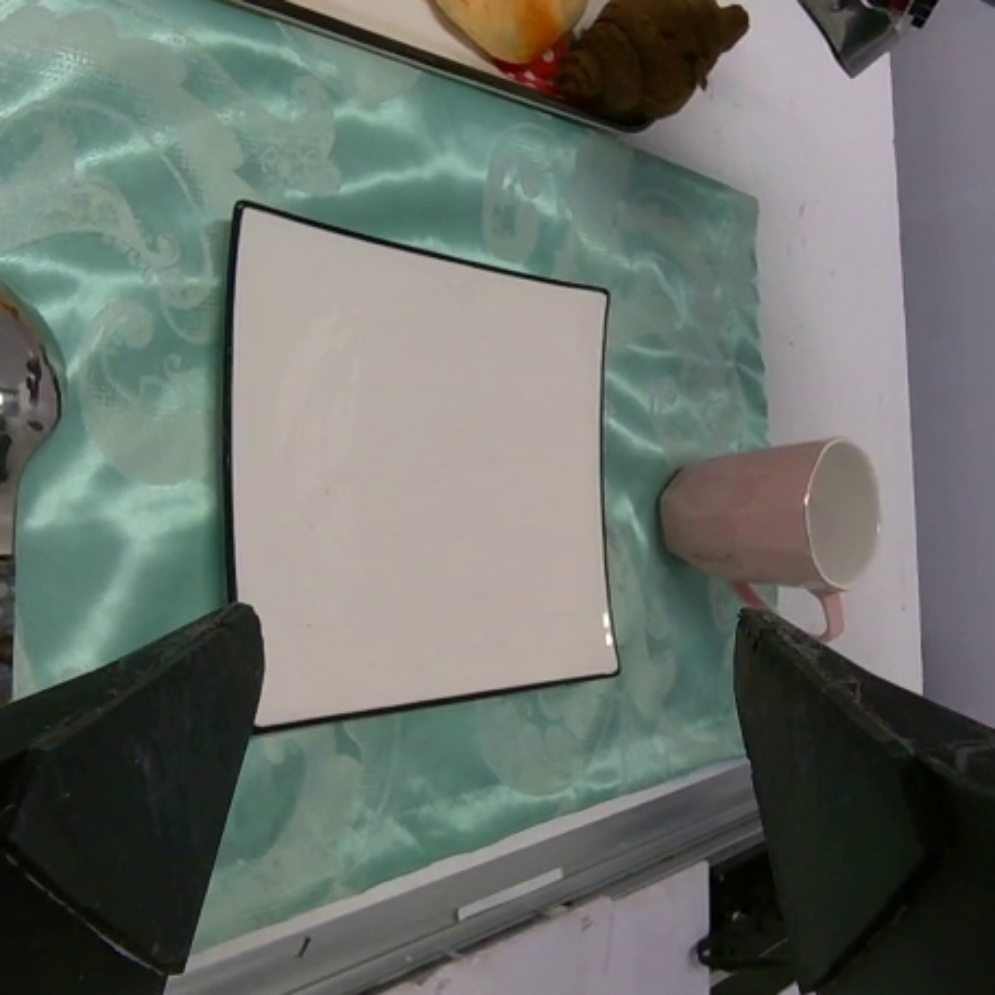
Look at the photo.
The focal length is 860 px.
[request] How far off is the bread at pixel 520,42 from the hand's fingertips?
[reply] About 0.395 m.
